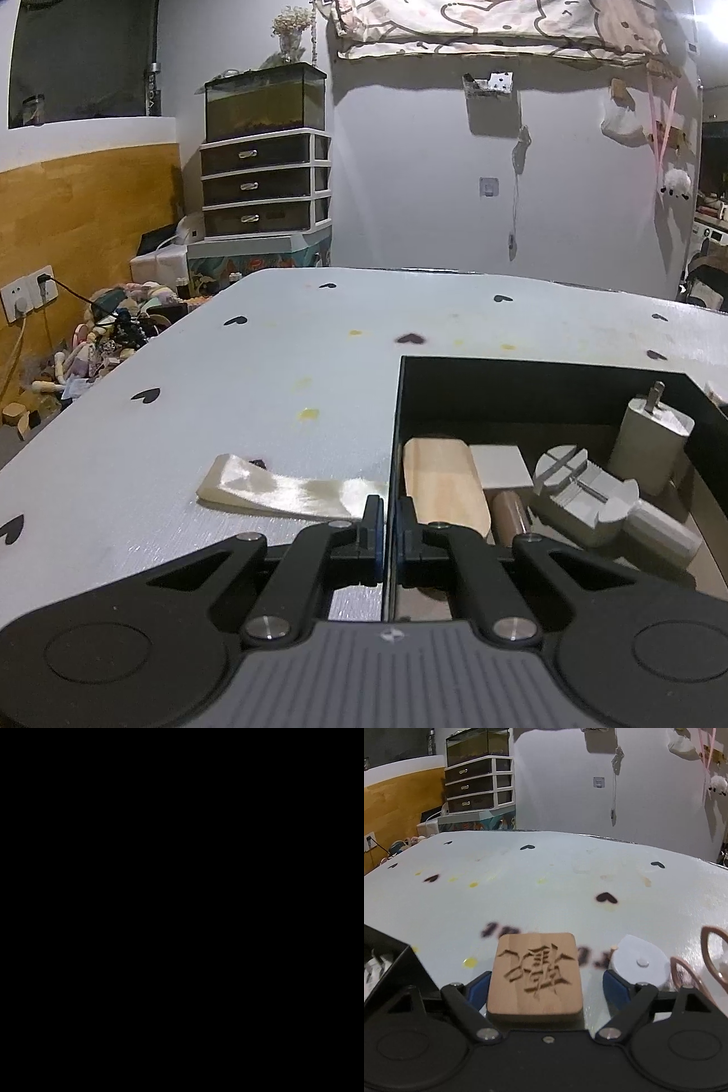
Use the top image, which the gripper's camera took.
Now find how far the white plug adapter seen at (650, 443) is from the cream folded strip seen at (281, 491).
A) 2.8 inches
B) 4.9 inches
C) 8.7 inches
C
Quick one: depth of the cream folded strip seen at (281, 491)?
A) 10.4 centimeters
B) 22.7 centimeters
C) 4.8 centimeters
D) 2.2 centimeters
B
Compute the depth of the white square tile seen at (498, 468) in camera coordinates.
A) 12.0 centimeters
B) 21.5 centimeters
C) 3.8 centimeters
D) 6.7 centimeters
B
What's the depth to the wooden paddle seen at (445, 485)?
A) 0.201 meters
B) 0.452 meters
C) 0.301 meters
A
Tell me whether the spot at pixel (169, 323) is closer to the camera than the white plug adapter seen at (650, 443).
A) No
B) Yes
A
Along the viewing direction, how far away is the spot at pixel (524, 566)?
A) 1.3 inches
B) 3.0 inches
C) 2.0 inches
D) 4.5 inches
B
